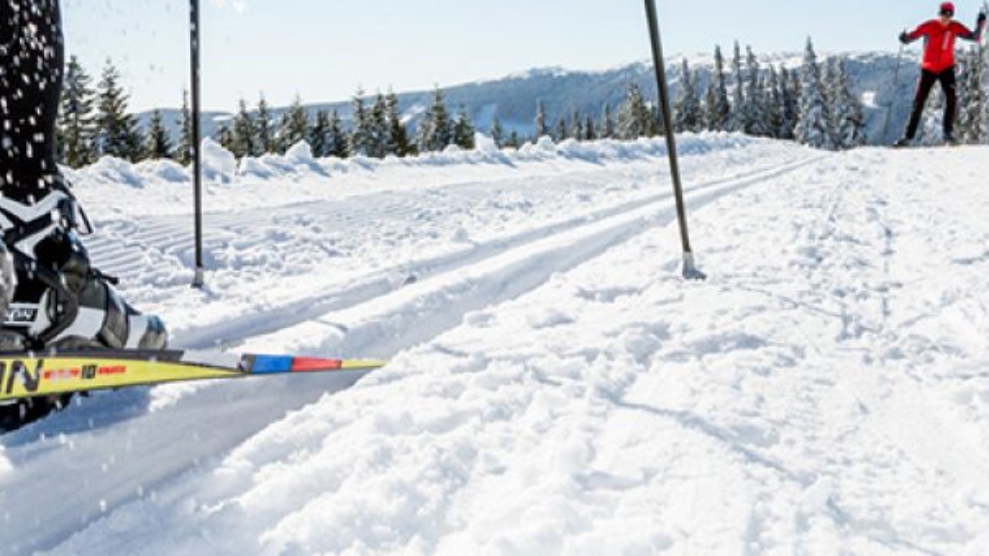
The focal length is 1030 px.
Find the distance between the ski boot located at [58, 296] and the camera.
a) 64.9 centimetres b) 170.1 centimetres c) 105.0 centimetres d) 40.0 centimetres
c

